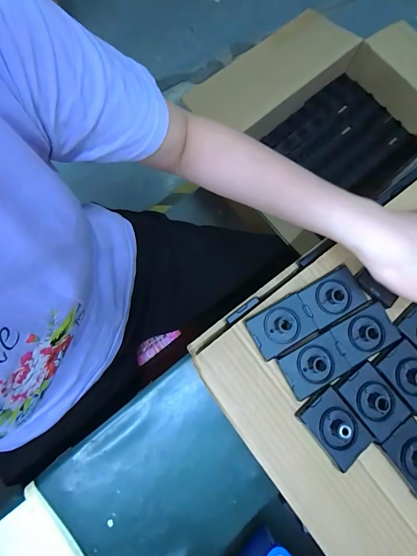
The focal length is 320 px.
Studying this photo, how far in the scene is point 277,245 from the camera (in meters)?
0.602

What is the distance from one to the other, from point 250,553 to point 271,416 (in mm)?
133

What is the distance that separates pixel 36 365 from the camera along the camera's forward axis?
0.862 feet

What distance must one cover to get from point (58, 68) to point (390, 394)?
14.30 inches

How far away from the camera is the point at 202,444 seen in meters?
0.340

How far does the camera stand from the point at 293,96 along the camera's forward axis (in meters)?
0.869

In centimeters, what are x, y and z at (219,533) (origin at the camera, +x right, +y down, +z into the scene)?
(1.2, 24.4, 32.4)

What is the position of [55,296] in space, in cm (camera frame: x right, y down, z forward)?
(-11.6, 1.3, 25.2)

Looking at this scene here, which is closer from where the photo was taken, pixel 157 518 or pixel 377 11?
pixel 157 518

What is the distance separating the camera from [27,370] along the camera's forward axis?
25.6cm

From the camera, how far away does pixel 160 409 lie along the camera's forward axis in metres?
0.347

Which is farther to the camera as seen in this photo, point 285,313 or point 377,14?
point 377,14

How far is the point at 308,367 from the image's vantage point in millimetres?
297

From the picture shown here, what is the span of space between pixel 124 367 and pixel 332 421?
37.2 centimetres

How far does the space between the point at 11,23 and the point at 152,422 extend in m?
0.338

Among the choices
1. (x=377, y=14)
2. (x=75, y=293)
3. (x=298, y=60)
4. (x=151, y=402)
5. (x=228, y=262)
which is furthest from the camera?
(x=377, y=14)

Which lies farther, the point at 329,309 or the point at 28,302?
the point at 329,309

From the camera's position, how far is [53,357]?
0.279 metres

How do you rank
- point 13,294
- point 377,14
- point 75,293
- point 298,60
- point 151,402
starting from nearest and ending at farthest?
point 13,294 < point 75,293 < point 151,402 < point 298,60 < point 377,14

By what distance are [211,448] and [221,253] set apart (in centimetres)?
36.0

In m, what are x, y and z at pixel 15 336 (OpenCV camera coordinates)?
(-0.135, 0.040, 0.234)

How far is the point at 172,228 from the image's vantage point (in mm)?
593

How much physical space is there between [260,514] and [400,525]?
12.4 cm
